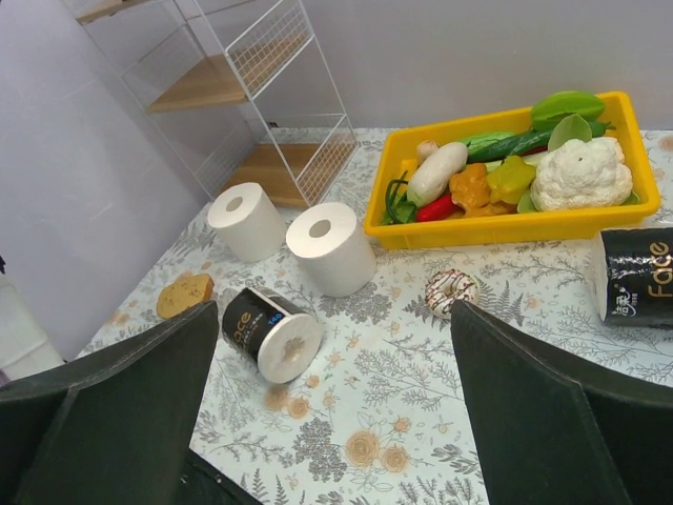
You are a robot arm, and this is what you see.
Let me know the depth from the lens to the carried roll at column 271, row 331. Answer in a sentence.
The depth at the carried roll at column 271, row 331 is 0.517 m.
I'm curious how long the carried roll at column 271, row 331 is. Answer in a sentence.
Taking its longest dimension, the carried roll at column 271, row 331 measures about 0.138 m.
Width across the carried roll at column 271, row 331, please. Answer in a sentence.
The breadth of the carried roll at column 271, row 331 is about 0.089 m.
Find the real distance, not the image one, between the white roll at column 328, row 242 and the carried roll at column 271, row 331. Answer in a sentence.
The 3D distance between the white roll at column 328, row 242 and the carried roll at column 271, row 331 comes to 0.146 m.
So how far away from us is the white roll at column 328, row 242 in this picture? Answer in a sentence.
The white roll at column 328, row 242 appears at a camera distance of 0.577 m.
